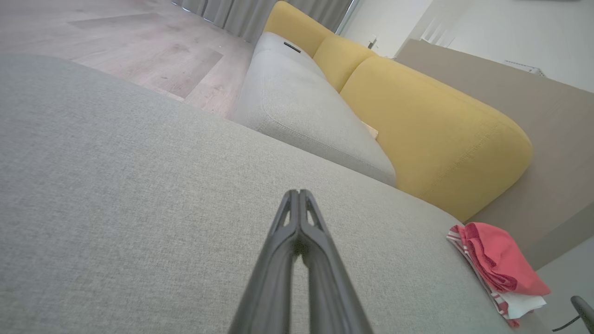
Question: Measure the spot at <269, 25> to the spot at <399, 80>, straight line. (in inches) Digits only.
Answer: 79.3

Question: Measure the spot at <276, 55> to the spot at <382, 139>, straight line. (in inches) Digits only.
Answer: 29.7

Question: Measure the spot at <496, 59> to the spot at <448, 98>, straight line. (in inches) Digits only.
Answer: 33.2

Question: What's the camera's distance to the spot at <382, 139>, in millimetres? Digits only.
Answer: 1030

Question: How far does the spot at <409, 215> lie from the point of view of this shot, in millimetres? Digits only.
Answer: 454

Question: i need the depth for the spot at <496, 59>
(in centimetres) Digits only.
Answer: 126.8

